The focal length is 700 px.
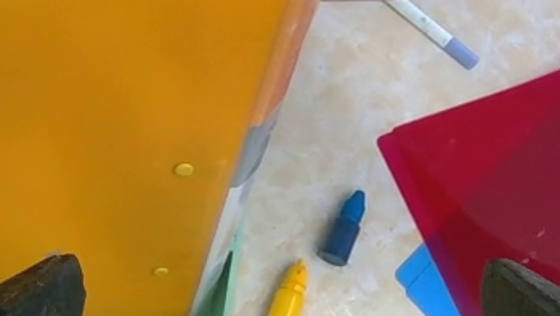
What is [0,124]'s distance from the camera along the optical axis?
24.7 cm

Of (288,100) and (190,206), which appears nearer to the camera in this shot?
(190,206)

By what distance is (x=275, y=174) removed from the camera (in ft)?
1.71

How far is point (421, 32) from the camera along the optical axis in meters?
0.60

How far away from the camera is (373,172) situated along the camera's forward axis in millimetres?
544

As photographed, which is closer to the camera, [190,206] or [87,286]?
[190,206]

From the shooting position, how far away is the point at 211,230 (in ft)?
1.08

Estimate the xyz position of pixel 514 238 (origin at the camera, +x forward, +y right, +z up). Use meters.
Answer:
(0.552, 0.187, -0.064)

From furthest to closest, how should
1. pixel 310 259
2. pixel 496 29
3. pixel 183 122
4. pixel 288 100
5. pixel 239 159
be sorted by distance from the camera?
pixel 496 29 > pixel 288 100 > pixel 310 259 > pixel 239 159 > pixel 183 122

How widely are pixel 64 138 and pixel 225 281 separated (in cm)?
17.0

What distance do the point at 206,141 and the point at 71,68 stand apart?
63 millimetres

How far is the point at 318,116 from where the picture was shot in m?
0.55

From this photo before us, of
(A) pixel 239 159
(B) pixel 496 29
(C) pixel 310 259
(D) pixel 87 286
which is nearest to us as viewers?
(A) pixel 239 159

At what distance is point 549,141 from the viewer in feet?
1.94

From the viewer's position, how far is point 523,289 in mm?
123

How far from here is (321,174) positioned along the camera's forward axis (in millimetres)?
532

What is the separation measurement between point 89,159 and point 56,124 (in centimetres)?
2.4

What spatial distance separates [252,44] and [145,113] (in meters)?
0.05

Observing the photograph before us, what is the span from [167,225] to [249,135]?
70mm

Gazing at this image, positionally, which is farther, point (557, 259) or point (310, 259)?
point (557, 259)

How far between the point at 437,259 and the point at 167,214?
0.929 feet

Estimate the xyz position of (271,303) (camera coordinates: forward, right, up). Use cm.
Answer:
(47.6, -0.6, -10.1)

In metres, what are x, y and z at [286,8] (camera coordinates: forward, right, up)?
(0.227, 0.002, 0.048)
